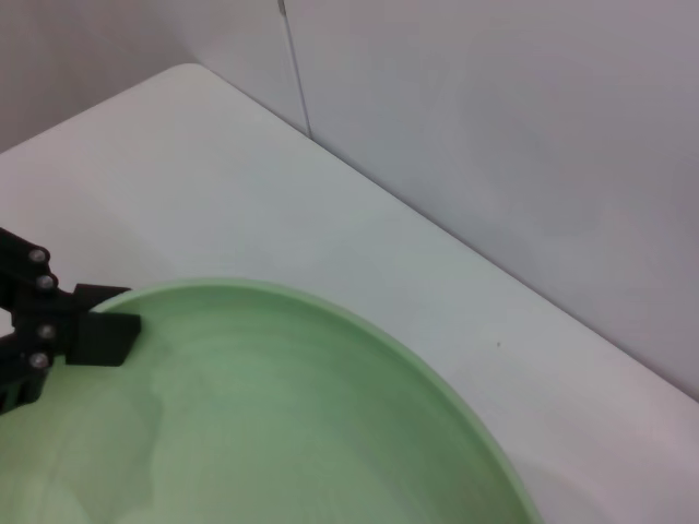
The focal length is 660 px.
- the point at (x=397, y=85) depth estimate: 46.0 centimeters
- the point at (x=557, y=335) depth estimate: 43.9 centimeters
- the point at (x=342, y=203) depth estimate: 54.8 centimeters
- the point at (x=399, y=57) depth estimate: 43.9 centimeters
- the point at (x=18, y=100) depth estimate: 111.9 centimeters
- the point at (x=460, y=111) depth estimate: 42.3 centimeters
